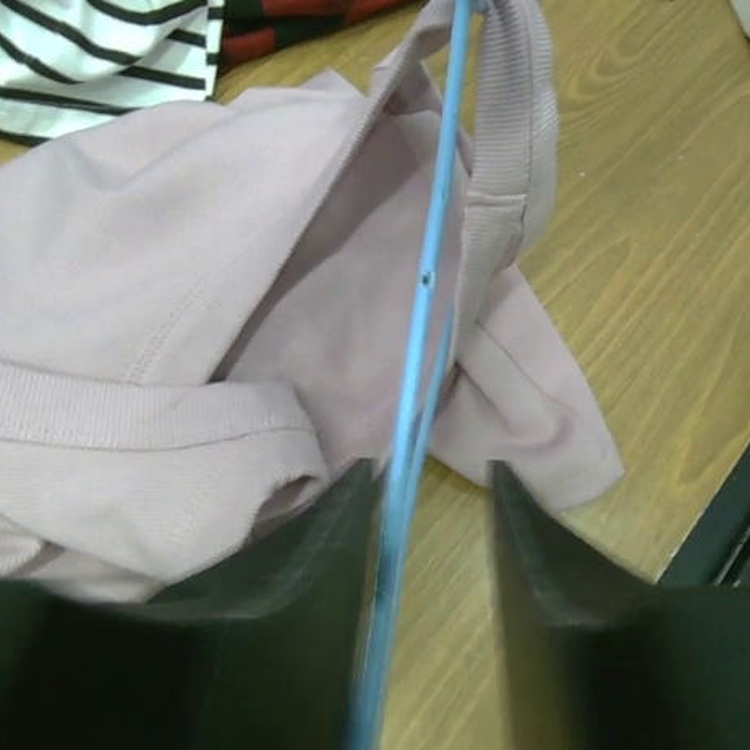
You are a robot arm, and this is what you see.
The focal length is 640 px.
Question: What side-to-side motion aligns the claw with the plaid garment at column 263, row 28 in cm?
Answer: 8.7 left

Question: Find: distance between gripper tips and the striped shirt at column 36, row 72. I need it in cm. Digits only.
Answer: 24.7

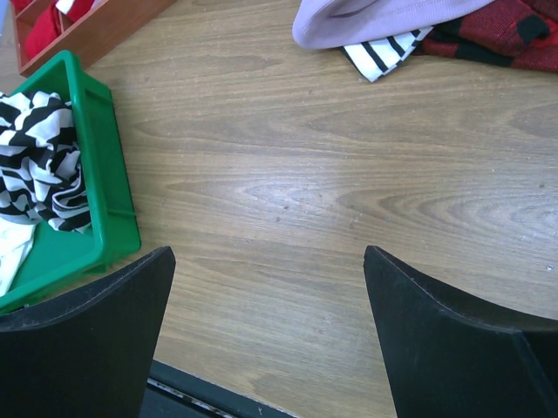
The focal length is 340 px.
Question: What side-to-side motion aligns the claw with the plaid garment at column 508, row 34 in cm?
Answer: 15.7 right

